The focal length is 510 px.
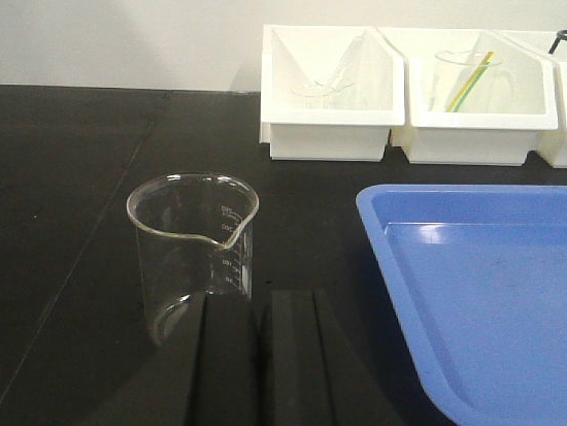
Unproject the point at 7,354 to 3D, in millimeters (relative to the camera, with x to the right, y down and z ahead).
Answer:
(-173, 89, 316)

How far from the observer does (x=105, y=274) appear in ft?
1.274

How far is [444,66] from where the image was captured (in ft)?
1.956

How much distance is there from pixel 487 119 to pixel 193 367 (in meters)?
0.528

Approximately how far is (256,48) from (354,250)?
0.455 meters

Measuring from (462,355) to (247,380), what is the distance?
28.3 centimetres

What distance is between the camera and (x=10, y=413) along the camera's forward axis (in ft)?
0.918

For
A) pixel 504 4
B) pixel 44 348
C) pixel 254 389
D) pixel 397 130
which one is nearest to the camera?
pixel 254 389

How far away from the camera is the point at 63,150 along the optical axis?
58.7 cm

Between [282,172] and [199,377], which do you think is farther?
[282,172]

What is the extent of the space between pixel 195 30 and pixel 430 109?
36.7 cm

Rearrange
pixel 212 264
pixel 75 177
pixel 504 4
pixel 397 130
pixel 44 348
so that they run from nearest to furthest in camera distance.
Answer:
pixel 212 264 < pixel 44 348 < pixel 75 177 < pixel 397 130 < pixel 504 4

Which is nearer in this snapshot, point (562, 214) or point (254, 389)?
point (254, 389)

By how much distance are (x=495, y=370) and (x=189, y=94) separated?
0.603 m

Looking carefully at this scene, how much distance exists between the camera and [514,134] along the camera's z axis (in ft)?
1.841

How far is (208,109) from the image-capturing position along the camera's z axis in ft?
2.367

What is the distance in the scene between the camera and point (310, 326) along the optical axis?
9.5cm

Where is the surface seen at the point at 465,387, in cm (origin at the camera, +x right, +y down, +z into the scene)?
(10.7, 10.3, 31.1)

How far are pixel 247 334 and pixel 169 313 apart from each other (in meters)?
0.228

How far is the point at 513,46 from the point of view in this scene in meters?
0.624

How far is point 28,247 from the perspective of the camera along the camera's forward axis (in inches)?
16.36

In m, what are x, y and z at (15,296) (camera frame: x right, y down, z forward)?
(-0.193, 0.060, 0.362)

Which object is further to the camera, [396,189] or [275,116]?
[275,116]
